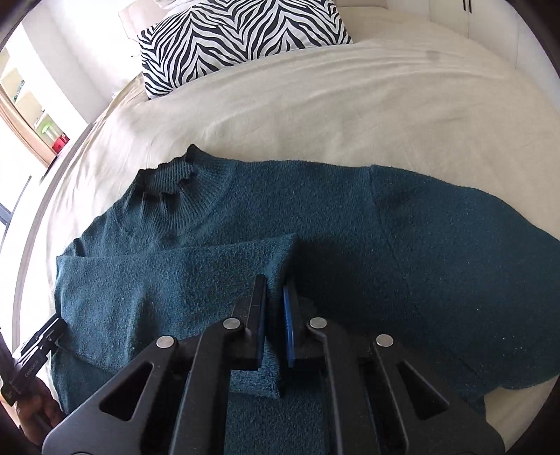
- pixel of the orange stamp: no orange stamp in this image
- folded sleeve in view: 1
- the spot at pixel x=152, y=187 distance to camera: 20.5 cm
